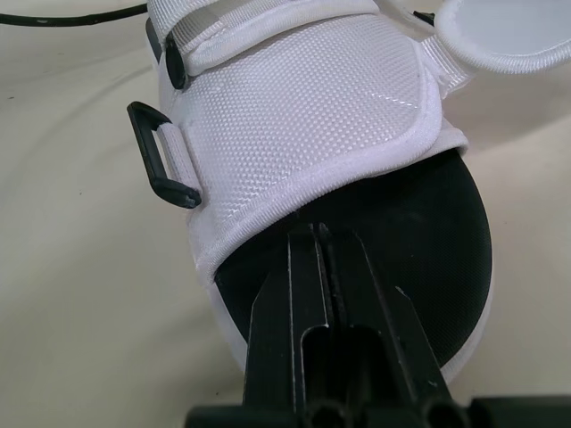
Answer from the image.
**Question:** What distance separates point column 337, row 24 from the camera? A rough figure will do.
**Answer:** 0.11 m

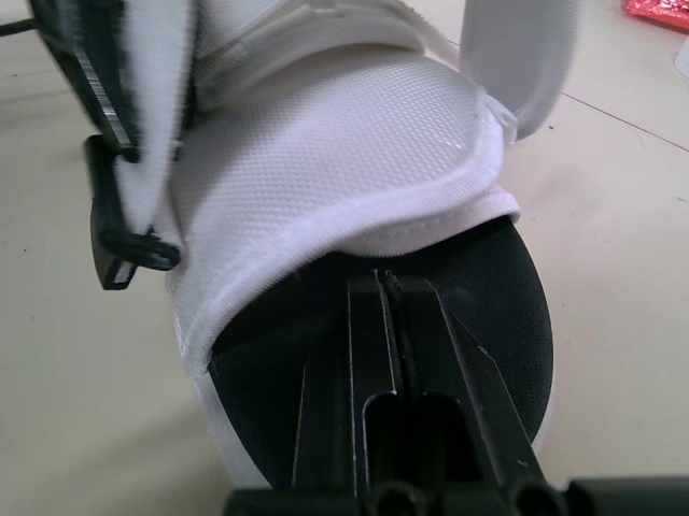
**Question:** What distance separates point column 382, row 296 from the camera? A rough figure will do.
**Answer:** 0.08 m

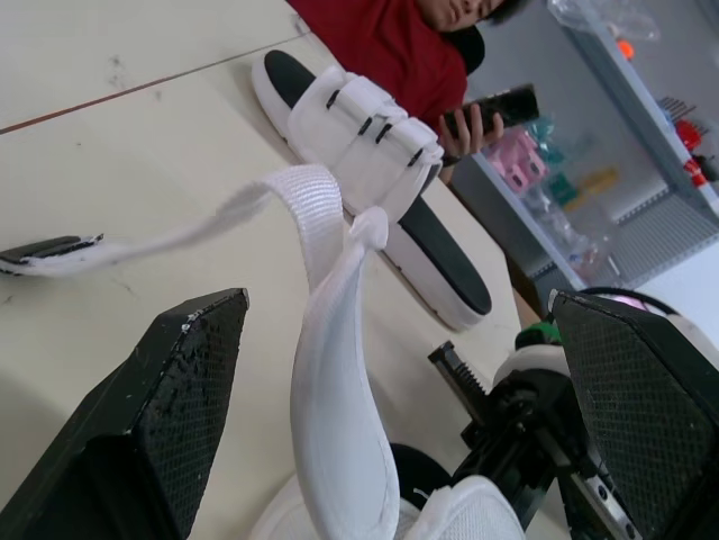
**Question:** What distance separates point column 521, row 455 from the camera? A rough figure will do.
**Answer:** 0.19 m

